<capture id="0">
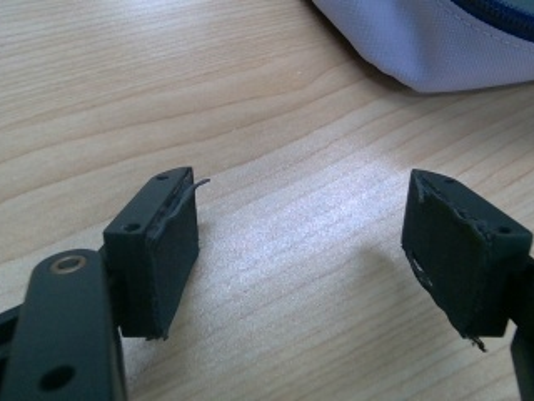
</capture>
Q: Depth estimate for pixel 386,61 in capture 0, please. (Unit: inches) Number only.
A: 5.2
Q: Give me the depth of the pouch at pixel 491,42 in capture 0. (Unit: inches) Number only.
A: 4.4
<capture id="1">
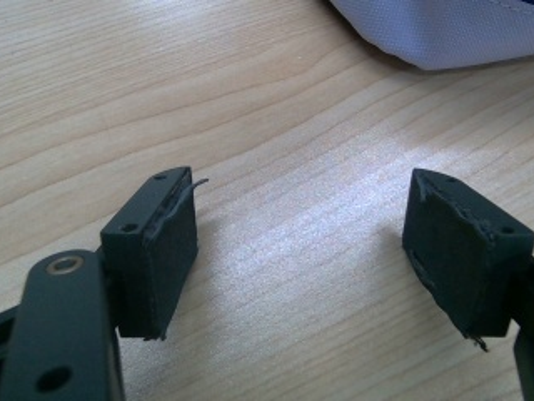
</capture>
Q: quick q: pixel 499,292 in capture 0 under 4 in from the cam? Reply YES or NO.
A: YES
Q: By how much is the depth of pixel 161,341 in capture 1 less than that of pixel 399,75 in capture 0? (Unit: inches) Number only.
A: 1.5
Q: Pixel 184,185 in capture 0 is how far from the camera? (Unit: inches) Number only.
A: 3.4
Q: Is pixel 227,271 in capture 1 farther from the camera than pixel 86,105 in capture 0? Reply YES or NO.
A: NO
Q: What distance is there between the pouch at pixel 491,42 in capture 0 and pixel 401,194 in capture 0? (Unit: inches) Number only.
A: 2.2
